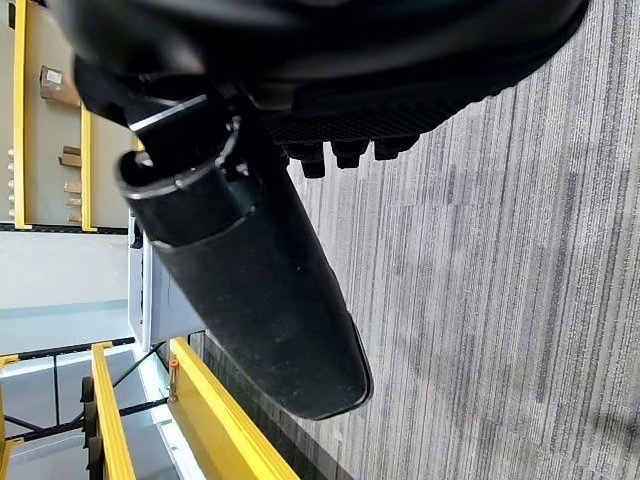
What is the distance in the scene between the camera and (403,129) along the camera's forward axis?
6.4 centimetres

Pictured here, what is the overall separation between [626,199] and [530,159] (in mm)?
161

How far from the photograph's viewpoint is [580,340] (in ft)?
1.66

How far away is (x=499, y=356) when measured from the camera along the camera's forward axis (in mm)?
604

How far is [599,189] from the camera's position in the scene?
0.49 metres

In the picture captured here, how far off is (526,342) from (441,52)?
672mm

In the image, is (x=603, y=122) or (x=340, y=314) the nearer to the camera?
(x=340, y=314)

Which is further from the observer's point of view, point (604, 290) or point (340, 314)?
point (604, 290)

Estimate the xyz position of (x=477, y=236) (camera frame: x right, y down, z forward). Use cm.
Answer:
(33.6, -2.8, 64.3)

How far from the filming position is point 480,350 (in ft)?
2.08

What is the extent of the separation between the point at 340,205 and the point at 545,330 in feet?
2.15

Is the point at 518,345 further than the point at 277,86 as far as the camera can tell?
Yes

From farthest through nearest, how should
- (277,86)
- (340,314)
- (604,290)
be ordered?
(604,290) → (340,314) → (277,86)

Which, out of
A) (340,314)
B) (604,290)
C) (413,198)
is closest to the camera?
(340,314)

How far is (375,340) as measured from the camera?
863 mm

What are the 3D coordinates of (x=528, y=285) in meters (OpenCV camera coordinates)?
(0.391, 0.068, 0.566)

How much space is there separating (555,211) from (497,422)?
42.4cm

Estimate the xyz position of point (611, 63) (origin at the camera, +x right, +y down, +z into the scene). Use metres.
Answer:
(0.471, -0.300, 0.477)

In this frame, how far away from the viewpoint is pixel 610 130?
479mm

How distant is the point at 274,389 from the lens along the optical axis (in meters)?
0.07

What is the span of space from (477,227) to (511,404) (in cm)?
35.4

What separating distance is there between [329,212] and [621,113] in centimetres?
75.3

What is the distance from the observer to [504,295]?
599 millimetres
